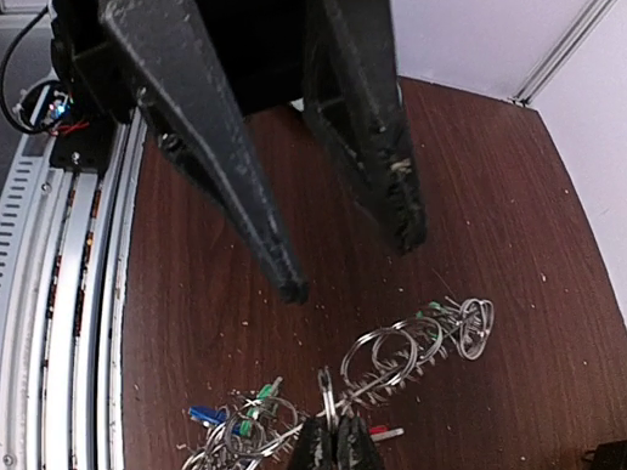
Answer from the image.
The camera's distance to the spot at pixel column 0, row 211 comes out to 34.8cm.
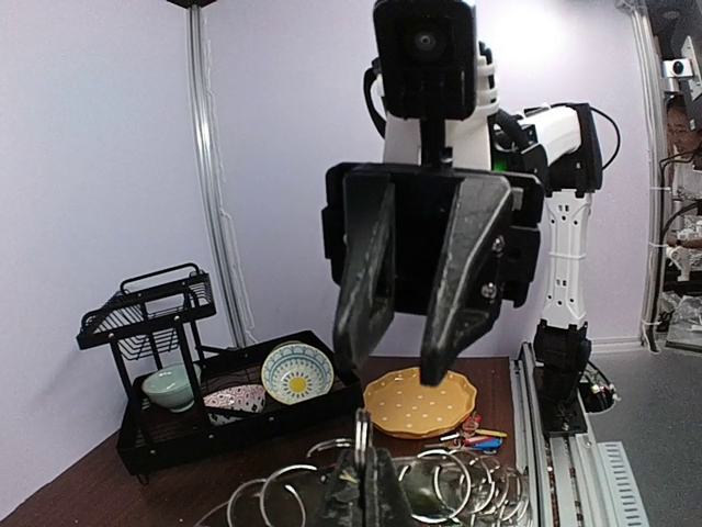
The camera's distance to the spot at pixel column 160, row 168 comes out to 74.0cm.
